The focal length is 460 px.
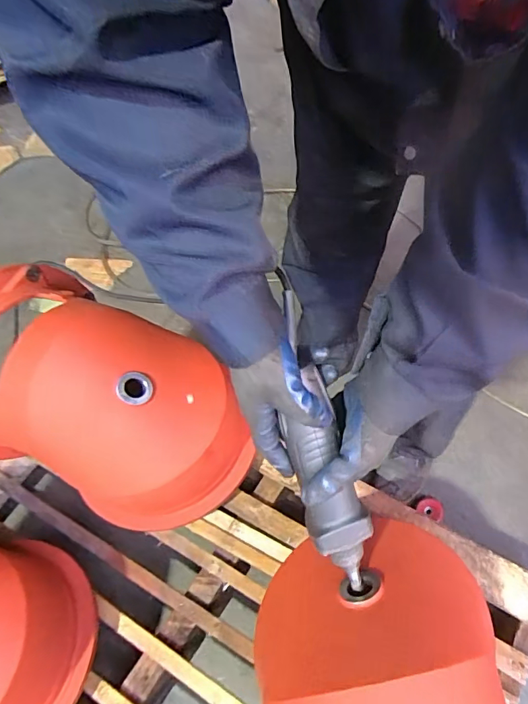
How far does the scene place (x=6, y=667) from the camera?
2.151 feet

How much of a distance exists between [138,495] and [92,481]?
0.08 m

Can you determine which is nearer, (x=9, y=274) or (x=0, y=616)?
(x=0, y=616)

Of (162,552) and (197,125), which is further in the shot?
(162,552)

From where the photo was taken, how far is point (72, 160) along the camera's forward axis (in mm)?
366

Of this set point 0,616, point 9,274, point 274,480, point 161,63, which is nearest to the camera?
point 161,63

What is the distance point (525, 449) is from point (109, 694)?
913 mm

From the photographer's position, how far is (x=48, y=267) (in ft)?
2.77

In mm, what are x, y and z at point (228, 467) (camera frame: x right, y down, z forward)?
(-54, 219, 834)

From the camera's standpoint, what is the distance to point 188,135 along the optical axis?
35.4 centimetres

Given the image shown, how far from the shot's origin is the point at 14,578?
74.1 cm

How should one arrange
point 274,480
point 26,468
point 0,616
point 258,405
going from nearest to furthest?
point 258,405
point 0,616
point 274,480
point 26,468

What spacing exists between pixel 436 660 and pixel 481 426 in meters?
0.65

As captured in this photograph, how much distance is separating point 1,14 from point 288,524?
0.75 meters

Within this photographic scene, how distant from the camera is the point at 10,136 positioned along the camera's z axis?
2.05 metres

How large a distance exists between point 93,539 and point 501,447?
2.883 ft

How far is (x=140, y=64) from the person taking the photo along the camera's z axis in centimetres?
33.6

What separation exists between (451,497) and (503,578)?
23.2 centimetres

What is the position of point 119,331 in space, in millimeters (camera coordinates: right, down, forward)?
(-216, -21, 797)

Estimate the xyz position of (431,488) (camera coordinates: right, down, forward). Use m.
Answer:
(0.368, 0.304, 0.910)

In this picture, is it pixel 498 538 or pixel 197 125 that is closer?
pixel 197 125

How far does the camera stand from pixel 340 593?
49.7 cm

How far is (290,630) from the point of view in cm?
49.6
